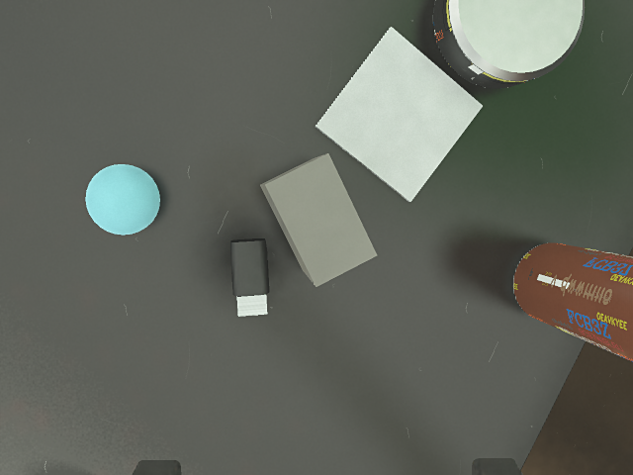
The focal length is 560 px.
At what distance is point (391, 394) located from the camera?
37.4 cm

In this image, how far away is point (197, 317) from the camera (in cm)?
35.1

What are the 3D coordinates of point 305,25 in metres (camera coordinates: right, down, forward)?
(-0.007, -0.130, 0.344)

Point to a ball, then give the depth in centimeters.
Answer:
[123,199], 30.0 centimeters

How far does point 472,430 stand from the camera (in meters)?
0.385

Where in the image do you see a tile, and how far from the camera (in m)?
[399,115], 0.353 m

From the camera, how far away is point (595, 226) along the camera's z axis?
1.261 feet

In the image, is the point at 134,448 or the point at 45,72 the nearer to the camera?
the point at 45,72

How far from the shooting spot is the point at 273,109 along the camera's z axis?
0.346 m

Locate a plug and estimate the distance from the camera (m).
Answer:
[249, 275], 0.335 m

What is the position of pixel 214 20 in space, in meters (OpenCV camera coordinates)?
(-0.061, -0.130, 0.336)

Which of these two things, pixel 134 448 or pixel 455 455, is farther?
pixel 455 455

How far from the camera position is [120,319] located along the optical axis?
0.344 m

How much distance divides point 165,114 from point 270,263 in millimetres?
110

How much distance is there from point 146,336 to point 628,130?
34.5 cm

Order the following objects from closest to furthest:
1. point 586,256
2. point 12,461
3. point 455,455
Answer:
point 586,256 < point 12,461 < point 455,455

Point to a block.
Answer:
(318, 220)

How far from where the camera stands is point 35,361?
0.339m

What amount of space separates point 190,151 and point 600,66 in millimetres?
275

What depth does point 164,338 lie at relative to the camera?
349mm

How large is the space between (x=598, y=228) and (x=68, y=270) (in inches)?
13.61

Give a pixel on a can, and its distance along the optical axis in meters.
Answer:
[580, 293], 0.303 meters
